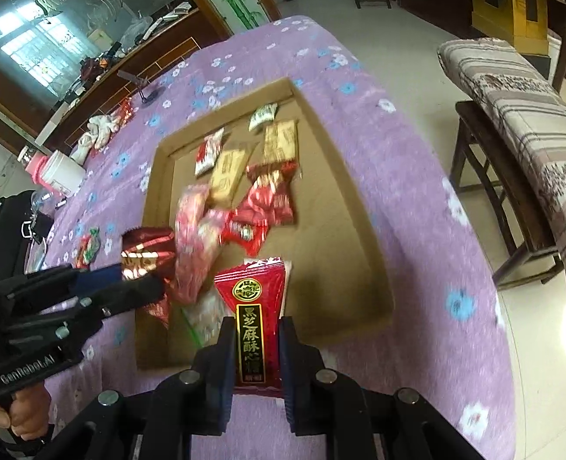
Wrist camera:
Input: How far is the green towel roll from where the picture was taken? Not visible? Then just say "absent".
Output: absent
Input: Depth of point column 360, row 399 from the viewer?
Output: 0.064m
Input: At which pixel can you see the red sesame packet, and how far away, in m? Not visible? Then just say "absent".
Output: column 257, row 305, 0.116m
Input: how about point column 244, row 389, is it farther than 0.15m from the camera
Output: No
